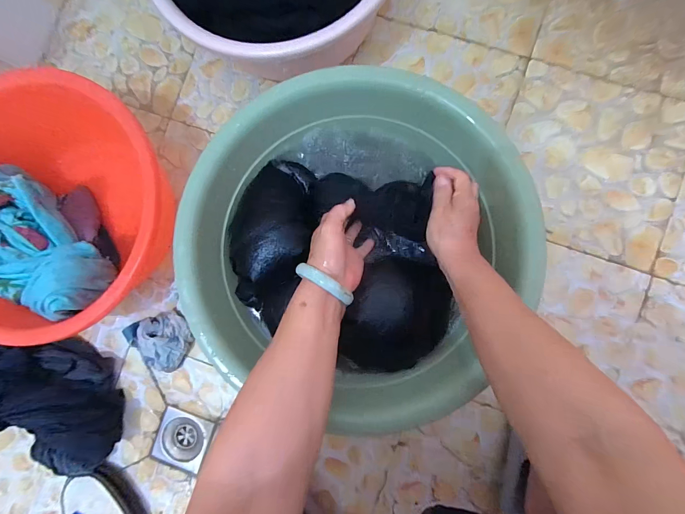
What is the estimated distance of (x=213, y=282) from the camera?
432mm

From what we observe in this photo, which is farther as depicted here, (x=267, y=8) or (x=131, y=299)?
(x=131, y=299)

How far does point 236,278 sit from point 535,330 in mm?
382

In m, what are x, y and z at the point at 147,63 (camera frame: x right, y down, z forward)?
(-0.369, -0.366, 0.599)

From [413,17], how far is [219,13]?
1.069ft

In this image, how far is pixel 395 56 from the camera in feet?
1.847

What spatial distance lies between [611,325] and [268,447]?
564mm

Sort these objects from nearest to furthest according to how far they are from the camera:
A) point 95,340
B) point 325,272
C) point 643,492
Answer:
point 643,492 → point 325,272 → point 95,340

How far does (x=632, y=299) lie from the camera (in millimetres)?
509

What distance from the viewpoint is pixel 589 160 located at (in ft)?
1.703

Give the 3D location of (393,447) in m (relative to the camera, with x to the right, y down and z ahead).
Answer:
(0.087, 0.322, 0.535)

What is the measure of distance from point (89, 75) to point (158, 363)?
554mm

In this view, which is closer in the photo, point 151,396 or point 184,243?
point 184,243

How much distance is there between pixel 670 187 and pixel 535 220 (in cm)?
32.7

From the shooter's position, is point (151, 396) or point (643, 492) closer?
point (643, 492)

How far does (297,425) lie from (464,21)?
0.665 meters

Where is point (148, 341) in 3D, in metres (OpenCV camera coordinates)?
(-0.317, 0.139, 0.518)

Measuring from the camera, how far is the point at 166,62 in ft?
1.966

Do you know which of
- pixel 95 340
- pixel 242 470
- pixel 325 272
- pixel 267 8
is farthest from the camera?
pixel 95 340

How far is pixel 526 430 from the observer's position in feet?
0.859

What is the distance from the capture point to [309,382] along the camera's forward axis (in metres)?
0.292

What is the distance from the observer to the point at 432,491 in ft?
1.717

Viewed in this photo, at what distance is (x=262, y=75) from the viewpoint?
586 millimetres
